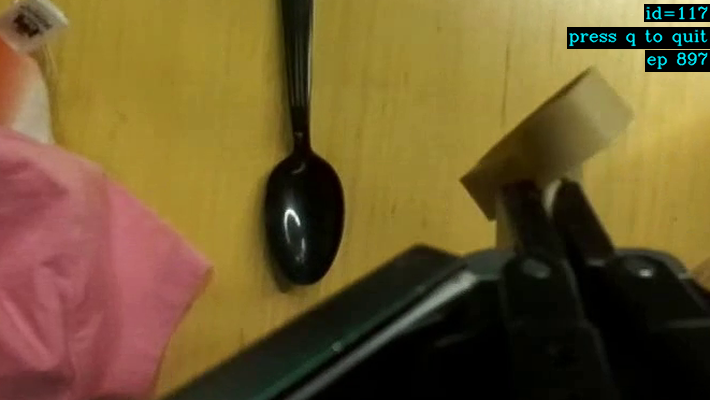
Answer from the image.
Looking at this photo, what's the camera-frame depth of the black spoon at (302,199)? 0.344 m
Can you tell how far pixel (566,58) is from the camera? 0.351 m
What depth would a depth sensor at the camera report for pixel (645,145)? 0.350 m
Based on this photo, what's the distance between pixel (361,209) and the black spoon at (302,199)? 0.029 m
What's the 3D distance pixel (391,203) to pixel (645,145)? 0.119 m
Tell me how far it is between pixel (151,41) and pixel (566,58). 0.188 m
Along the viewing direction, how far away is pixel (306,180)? 0.345 m
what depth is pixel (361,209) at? 0.356 m
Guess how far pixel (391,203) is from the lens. 0.355 m
